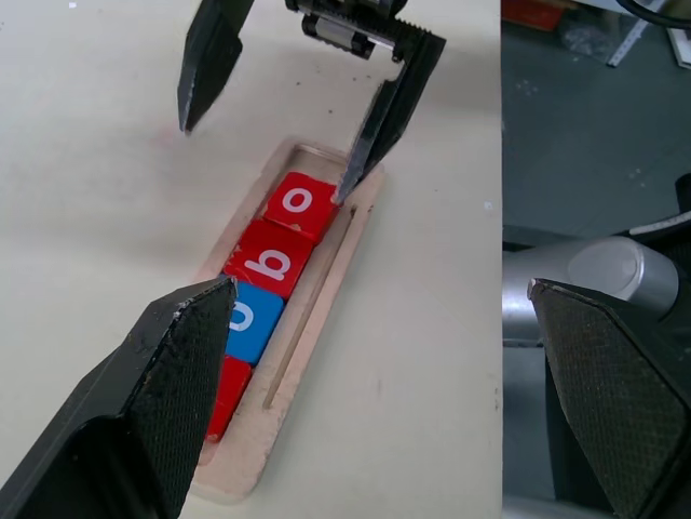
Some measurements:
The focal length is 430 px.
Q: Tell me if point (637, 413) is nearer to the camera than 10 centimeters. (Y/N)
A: Y.
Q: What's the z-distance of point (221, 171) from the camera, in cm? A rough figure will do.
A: 22 centimeters.
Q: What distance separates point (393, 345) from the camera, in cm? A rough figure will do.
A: 18 centimeters.
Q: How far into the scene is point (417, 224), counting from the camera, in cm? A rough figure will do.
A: 22 centimeters.
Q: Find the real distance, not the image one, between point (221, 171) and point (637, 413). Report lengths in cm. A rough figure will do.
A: 20 centimeters.
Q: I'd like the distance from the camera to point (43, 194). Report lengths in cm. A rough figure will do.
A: 19 centimeters.
